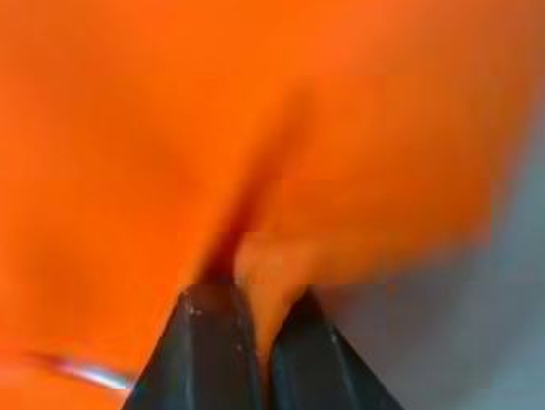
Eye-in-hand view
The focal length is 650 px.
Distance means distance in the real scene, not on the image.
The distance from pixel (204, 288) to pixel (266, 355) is 0.01 m.
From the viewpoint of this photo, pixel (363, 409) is 0.07 m away.
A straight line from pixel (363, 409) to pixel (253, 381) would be 0.01 m long.
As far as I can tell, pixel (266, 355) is 0.07 m from the camera.
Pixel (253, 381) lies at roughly 0.07 m from the camera.
